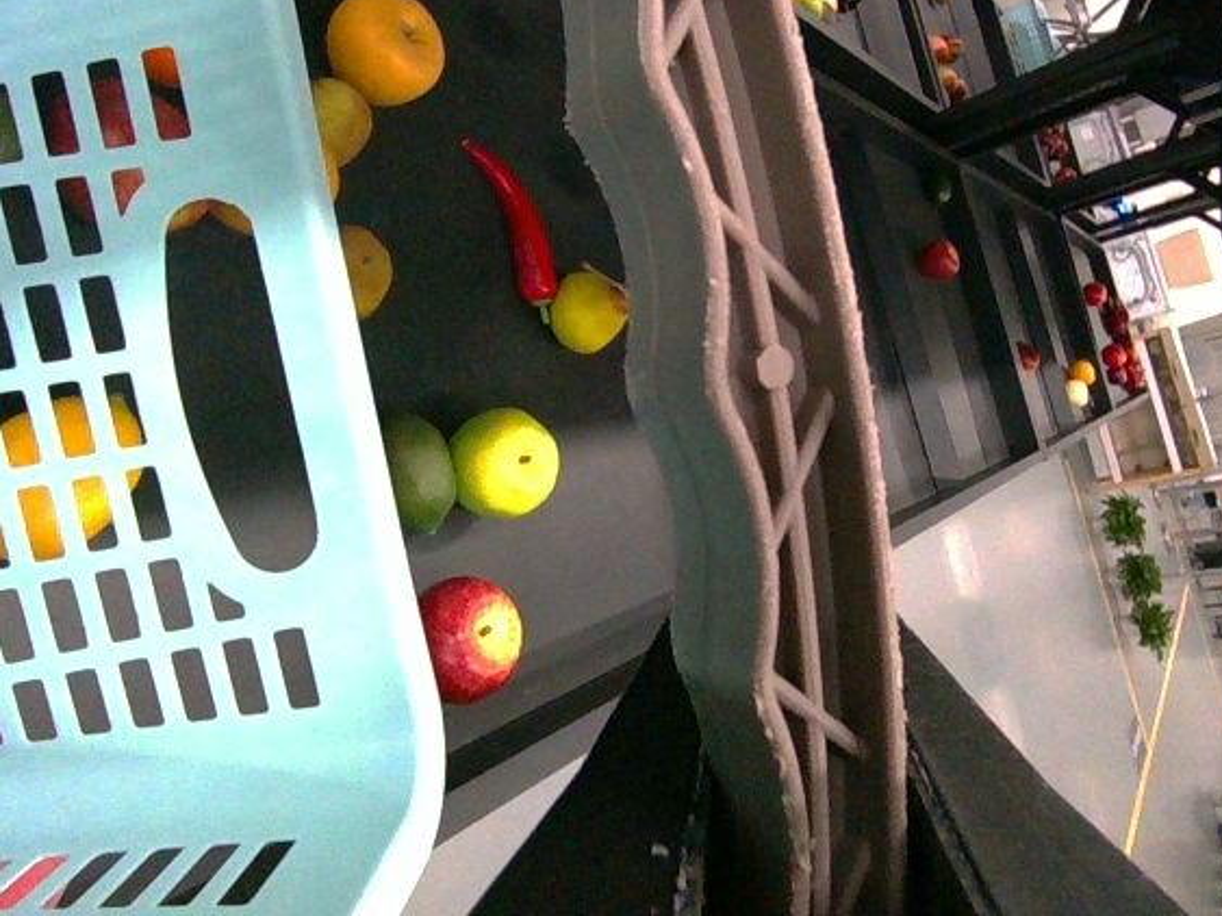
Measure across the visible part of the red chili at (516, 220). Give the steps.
True size: about 13.3 cm
Endpoints: (490, 151), (548, 303)
Apparent size = sqrt((548 - 490)^2 + (303 - 151)^2) = 163 px
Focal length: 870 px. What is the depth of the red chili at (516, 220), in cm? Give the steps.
Depth = focal length * true size / apparent size = 870 * 13.3 / 163 = 71.0 cm
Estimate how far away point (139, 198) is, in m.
0.251
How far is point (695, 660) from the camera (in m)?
0.068
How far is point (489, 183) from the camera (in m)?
0.713
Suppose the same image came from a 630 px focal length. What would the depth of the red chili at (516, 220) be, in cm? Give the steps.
Depth = focal length * true size / apparent size = 630 * 13.3 / 163 = 51.4 cm
